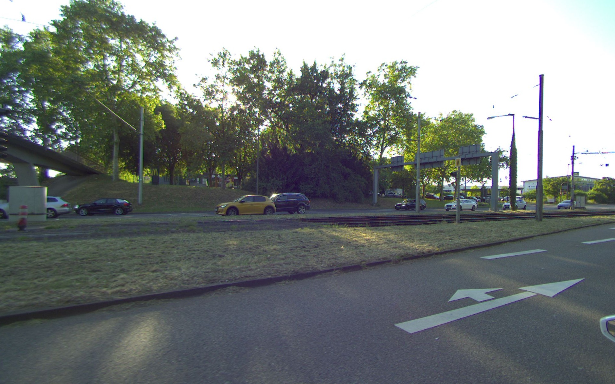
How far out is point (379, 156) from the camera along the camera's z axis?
2019 inches

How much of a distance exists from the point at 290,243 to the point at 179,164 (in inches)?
2583

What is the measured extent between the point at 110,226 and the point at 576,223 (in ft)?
74.4

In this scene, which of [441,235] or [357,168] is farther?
[357,168]

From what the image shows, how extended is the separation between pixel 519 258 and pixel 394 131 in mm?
41148

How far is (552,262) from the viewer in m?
7.54

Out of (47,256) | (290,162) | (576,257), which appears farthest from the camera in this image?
(290,162)

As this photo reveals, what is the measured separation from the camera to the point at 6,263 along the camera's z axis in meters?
6.03

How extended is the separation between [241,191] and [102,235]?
1241 inches

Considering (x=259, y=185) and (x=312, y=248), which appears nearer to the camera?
(x=312, y=248)

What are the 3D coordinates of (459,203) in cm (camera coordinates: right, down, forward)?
(1802, 102, 3796)

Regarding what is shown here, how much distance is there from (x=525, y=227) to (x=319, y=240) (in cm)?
1026

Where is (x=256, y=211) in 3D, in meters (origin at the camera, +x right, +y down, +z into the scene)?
(-3.55, 1.12, 21.04)

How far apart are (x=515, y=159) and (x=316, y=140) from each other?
24.0 metres

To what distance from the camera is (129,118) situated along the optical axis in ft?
117

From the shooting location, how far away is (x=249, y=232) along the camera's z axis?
10356 millimetres

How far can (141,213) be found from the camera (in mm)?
29864

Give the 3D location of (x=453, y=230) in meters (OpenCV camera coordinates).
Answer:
(5.55, 1.35, 12.17)

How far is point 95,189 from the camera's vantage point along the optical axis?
1372 inches

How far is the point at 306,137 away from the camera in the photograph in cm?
4302

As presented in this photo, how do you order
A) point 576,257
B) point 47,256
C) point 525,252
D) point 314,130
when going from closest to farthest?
1. point 47,256
2. point 576,257
3. point 525,252
4. point 314,130

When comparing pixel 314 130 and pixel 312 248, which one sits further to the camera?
pixel 314 130

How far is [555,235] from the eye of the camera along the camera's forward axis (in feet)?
41.1
